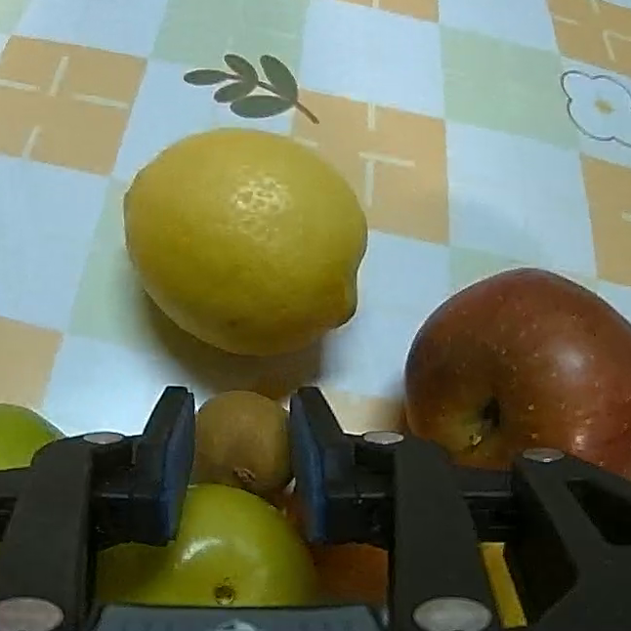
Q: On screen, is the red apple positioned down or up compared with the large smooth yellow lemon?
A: down
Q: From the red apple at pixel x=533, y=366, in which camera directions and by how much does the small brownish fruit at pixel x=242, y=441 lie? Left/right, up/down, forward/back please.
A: left by 2.4 in, down by 0.6 in, forward by 0.1 in
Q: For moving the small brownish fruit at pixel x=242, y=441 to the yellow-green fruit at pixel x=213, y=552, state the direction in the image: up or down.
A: down
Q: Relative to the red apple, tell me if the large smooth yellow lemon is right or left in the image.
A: left
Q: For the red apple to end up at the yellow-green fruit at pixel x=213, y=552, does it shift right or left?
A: left
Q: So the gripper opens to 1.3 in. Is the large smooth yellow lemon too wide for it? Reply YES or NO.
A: YES
